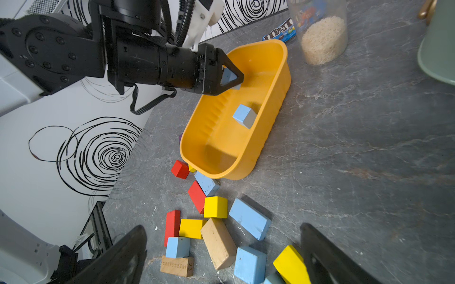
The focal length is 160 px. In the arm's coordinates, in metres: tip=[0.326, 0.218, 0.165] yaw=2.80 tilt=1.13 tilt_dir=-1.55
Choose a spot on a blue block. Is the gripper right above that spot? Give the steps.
Blue block: at (253, 221)
Where the gripper would land: (296, 239)
Gap right in the picture ≈ -0.050 m
Gap up in the picture ≈ 0.021 m
Picture right, in the arm's axes = (cos(yaw), sin(yaw)) = (cos(2.80), sin(2.80)) = (-0.942, 0.335)
Picture up, in the arm's axes = (-sin(yaw), cos(yaw)) = (-0.335, -0.942)
Move = gap right × picture right + gap up × picture up = -0.050 × (-0.942, 0.335) + 0.021 × (-0.335, -0.942) = (0.040, -0.037) m
New position = tip + move = (0.326, 0.218) + (0.040, -0.037) = (0.366, 0.181) m
Distance to move = √(0.040² + (-0.037)²) = 0.054 m
Lined up (within 0.02 m)? 0.054 ≥ 0.02, so no
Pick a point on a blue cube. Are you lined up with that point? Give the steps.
Blue cube: at (177, 250)
Where the gripper would land: (296, 239)
Gap right in the picture ≈ -0.195 m
Gap up in the picture ≈ -0.014 m
Picture right, in the arm's axes = (cos(yaw), sin(yaw)) = (cos(2.80), sin(2.80)) = (-0.942, 0.335)
Picture up, in the arm's axes = (-sin(yaw), cos(yaw)) = (-0.335, -0.942)
Move = gap right × picture right + gap up × picture up = -0.195 × (-0.942, 0.335) + (-0.014) × (-0.335, -0.942) = (0.188, -0.052) m
New position = tip + move = (0.326, 0.218) + (0.188, -0.052) = (0.514, 0.166) m
Distance to move = √(0.188² + (-0.052)²) = 0.195 m
Lined up (within 0.02 m)? 0.195 ≥ 0.02, so no
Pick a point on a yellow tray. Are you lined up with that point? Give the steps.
Yellow tray: at (221, 147)
Where the gripper would land: (296, 239)
Gap right in the picture ≈ -0.115 m
Gap up in the picture ≈ 0.161 m
Picture right, in the arm's axes = (cos(yaw), sin(yaw)) = (cos(2.80), sin(2.80)) = (-0.942, 0.335)
Picture up, in the arm's axes = (-sin(yaw), cos(yaw)) = (-0.335, -0.942)
Move = gap right × picture right + gap up × picture up = -0.115 × (-0.942, 0.335) + 0.161 × (-0.335, -0.942) = (0.054, -0.190) m
New position = tip + move = (0.326, 0.218) + (0.054, -0.190) = (0.380, 0.028) m
Distance to move = √(0.054² + (-0.190)²) = 0.198 m
Lined up (within 0.02 m)? 0.198 ≥ 0.02, so no
